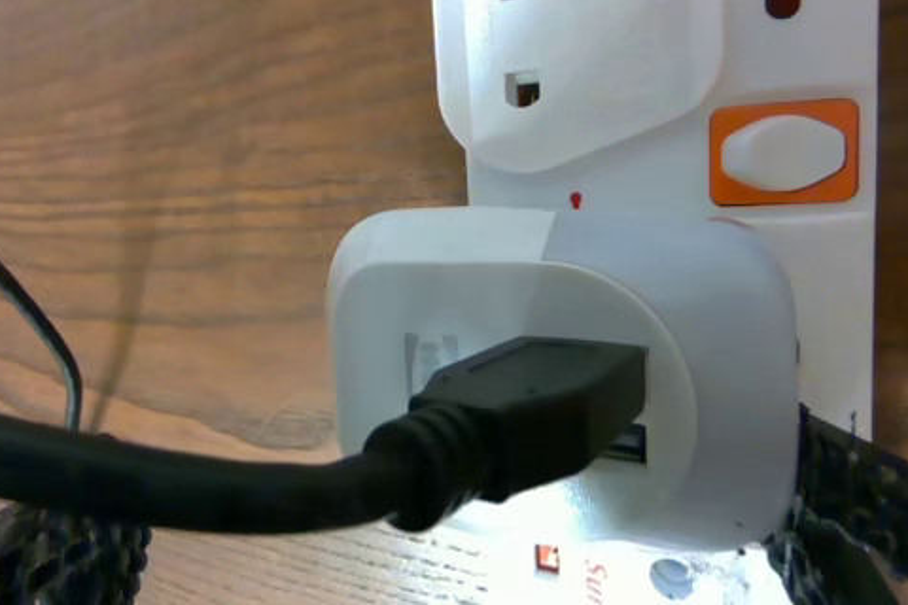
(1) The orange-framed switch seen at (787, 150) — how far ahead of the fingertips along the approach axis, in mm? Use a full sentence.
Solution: The gripper's remaining advance to be level with the orange-framed switch seen at (787, 150) is 21 mm.
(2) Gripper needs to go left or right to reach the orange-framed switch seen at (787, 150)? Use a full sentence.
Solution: Measured against the claw, the orange-framed switch seen at (787, 150) lies right.
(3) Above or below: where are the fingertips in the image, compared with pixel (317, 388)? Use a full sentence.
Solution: The fingertips appear below pixel (317, 388) in the image.
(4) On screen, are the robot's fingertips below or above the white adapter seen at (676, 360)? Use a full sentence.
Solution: In the photo, the robot's fingertips are below the white adapter seen at (676, 360).
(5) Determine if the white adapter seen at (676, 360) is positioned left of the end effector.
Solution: no
